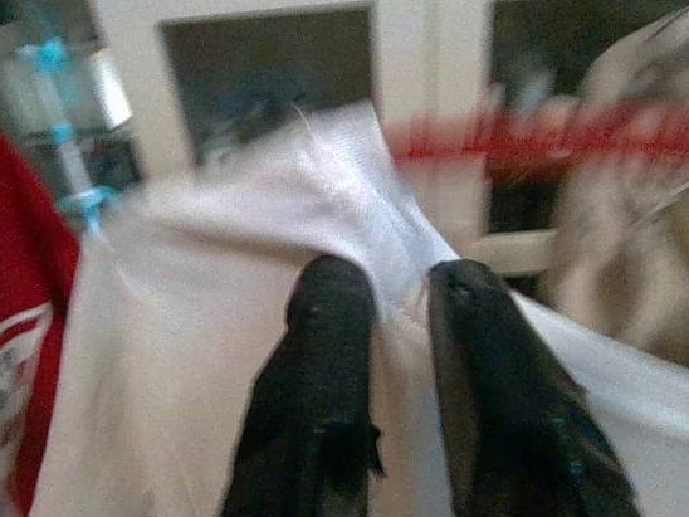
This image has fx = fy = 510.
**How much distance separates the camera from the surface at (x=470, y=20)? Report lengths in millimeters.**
552 millimeters

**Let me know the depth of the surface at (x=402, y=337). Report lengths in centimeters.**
9.5 centimeters

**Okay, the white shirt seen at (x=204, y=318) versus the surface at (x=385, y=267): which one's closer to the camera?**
The surface at (x=385, y=267)

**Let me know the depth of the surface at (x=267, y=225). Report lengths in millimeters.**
105 millimeters

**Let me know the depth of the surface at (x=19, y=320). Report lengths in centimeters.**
38.0 centimeters

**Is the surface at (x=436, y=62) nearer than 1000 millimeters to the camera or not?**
Yes

